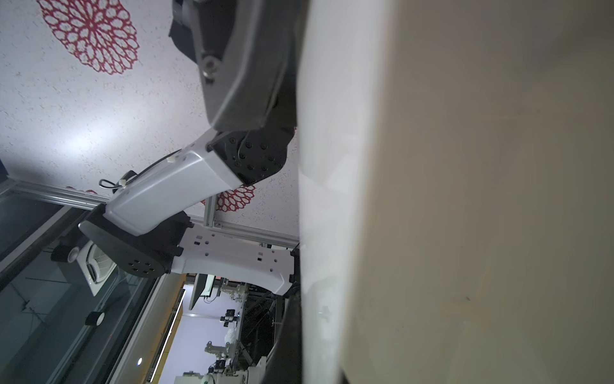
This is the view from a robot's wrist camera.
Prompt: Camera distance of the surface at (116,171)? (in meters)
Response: Estimated at 0.636 m.

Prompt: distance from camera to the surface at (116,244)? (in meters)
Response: 0.287 m or so.

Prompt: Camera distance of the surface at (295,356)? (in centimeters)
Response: Close to 6.3 cm.

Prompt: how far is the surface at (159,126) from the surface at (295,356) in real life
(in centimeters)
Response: About 66.1 cm, straight-line.

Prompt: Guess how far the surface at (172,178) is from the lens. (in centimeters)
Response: It's about 24.7 cm away.

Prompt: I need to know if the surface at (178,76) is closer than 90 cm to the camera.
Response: Yep

